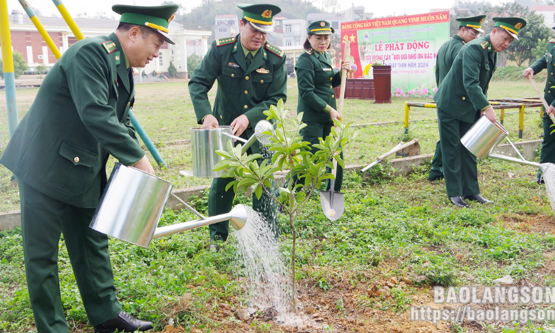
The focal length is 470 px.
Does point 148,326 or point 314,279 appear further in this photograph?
point 314,279

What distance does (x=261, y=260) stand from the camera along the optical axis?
11.3ft

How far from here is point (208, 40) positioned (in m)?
74.4

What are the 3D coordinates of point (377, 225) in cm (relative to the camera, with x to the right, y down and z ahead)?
(86, 51, 401)

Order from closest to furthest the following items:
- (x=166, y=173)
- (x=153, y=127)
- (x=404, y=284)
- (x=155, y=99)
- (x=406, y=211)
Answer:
(x=404, y=284) → (x=406, y=211) → (x=166, y=173) → (x=153, y=127) → (x=155, y=99)

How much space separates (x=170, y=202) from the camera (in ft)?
14.9

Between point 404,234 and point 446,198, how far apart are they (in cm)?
141

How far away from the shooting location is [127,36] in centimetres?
229

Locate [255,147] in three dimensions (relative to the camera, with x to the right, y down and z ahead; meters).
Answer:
(-0.17, -0.14, 3.54)

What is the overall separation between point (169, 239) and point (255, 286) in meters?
1.01

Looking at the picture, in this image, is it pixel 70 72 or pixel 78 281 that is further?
pixel 78 281

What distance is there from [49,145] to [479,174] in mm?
5254

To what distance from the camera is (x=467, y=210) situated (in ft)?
14.5

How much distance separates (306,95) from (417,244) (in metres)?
1.78

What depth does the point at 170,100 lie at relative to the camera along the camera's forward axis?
17478mm

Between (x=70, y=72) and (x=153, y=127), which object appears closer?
(x=70, y=72)

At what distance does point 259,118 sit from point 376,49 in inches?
596

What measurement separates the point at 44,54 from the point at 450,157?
134ft

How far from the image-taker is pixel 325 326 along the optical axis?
8.57 ft

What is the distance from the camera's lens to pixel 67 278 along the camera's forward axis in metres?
3.08

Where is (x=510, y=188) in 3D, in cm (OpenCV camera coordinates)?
(265, 25, 530)

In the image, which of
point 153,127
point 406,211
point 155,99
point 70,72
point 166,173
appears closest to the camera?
point 70,72

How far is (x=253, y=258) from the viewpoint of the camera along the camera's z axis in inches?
137
